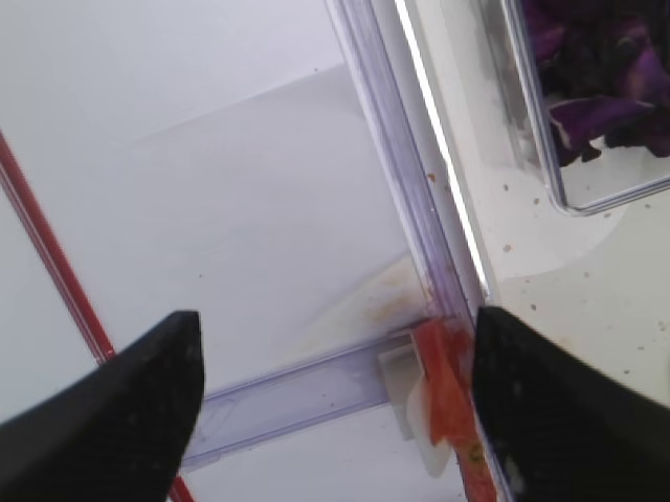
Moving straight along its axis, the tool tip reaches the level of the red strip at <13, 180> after 121mm.
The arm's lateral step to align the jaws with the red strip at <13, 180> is 144mm to the left.
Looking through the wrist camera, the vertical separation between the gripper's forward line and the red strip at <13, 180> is 5mm up.
